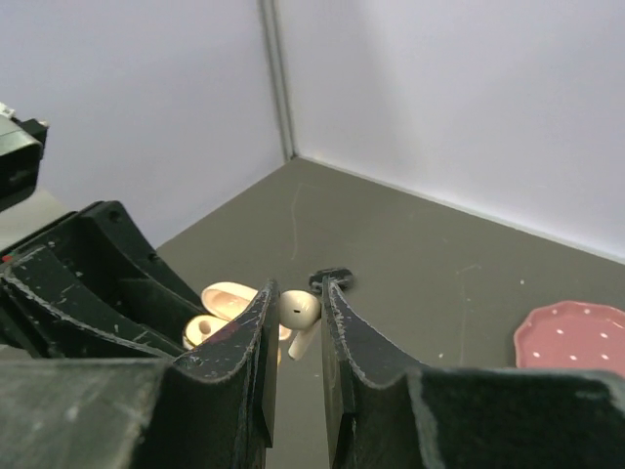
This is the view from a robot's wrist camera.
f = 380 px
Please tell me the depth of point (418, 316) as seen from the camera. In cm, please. Approx. 53.7 centimetres
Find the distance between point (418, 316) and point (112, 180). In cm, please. Approx. 54.8 centimetres
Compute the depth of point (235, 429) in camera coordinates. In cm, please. Approx. 5.4 centimetres
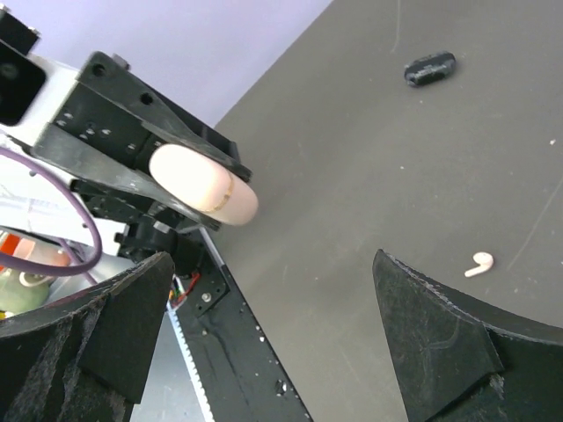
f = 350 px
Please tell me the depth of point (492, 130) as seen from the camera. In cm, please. Approx. 41.2 centimetres
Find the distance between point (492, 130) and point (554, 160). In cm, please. Approx. 7.5 centimetres
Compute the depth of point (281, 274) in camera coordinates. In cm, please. Approx. 48.8 centimetres
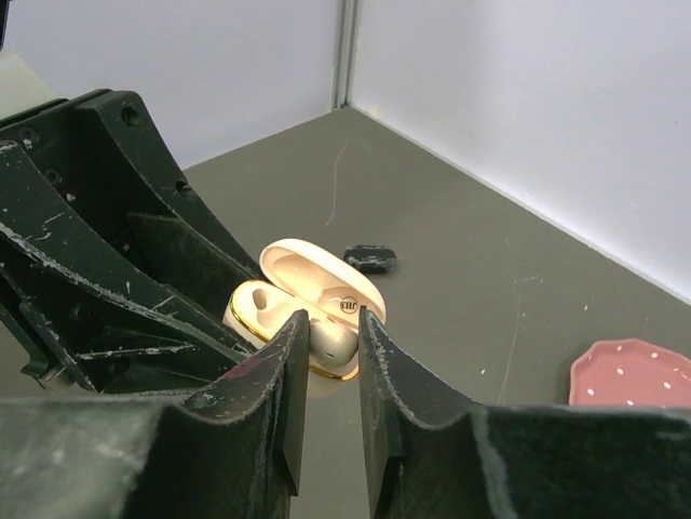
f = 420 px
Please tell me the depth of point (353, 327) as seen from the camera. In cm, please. Approx. 15.7 centimetres
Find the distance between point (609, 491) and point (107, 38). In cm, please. Approx. 66.1 centimetres
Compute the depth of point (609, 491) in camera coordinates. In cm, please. Approx. 3.0 centimetres
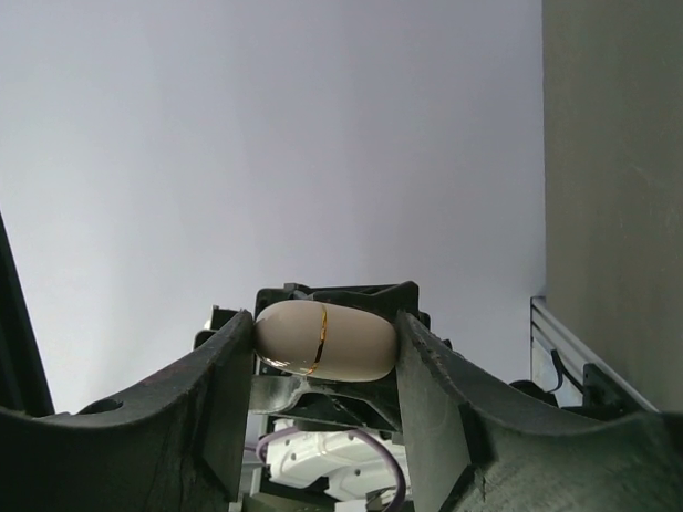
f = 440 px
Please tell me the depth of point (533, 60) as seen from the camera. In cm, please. Approx. 64.1 centimetres
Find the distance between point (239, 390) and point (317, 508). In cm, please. Approx. 44.4 centimetres
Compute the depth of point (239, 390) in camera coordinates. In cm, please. Approx. 10.5 centimetres
